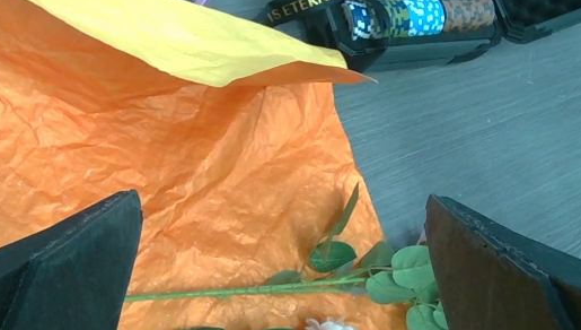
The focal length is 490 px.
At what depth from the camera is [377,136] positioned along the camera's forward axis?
48.3 centimetres

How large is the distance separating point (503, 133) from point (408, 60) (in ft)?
0.494

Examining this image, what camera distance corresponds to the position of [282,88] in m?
0.426

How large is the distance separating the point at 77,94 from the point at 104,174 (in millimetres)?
66

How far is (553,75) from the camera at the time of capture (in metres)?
0.606

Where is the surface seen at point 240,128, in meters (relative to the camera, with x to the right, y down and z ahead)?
(-0.042, -0.031, 0.412)

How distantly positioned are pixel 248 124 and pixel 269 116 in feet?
0.069

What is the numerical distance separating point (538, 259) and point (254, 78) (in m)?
0.208

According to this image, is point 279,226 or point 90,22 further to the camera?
point 279,226

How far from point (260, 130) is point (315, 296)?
0.147 meters

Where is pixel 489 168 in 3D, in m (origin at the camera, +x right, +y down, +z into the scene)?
(0.214, 0.004, 0.524)

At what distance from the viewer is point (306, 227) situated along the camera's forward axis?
0.428 metres

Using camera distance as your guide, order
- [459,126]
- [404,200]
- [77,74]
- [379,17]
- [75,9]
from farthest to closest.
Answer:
[459,126] → [404,200] → [379,17] → [77,74] → [75,9]

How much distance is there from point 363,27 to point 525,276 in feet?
1.238

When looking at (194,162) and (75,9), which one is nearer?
(75,9)

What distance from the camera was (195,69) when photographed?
0.274 meters

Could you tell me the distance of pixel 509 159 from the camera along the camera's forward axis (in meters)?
0.538

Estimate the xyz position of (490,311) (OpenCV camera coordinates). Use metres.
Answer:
(0.042, 0.030, 0.103)

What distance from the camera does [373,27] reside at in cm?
43.8

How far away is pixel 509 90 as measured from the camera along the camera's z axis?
569 millimetres

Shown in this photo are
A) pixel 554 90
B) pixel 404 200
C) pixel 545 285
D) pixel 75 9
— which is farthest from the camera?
pixel 554 90

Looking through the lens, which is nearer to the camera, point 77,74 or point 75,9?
point 75,9

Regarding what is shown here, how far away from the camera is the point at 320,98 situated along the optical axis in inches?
17.87
